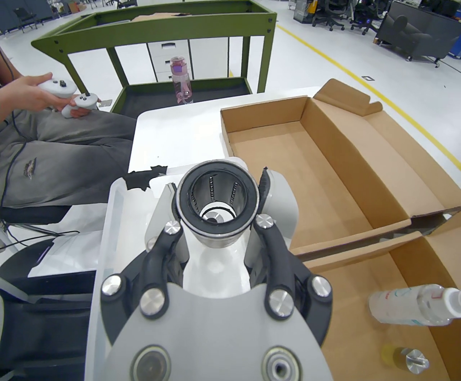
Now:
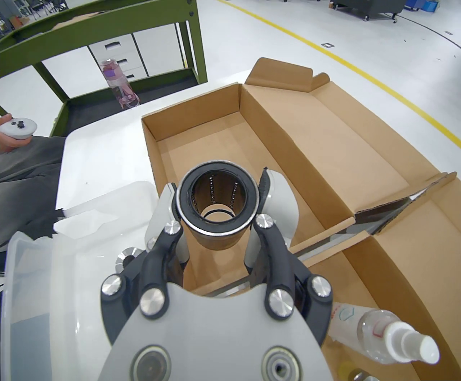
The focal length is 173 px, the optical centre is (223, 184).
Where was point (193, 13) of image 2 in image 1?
[270, 31]
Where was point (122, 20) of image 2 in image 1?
[210, 25]
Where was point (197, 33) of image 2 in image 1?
[268, 48]
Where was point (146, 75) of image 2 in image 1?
[192, 78]
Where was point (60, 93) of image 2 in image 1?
[122, 79]
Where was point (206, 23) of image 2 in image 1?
[253, 40]
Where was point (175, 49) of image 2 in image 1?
[222, 59]
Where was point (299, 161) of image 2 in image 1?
[361, 169]
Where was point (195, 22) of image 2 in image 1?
[270, 38]
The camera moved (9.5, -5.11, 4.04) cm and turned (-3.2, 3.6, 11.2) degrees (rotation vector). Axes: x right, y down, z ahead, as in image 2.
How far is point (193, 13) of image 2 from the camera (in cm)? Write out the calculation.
Match in image 1: (270, 31)
Lens distortion: too large to triangulate
Estimated depth ≈ 42.8 cm
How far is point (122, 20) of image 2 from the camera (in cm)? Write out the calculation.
Match in image 1: (210, 25)
Lens distortion: too large to triangulate
Estimated depth ≈ 40.1 cm
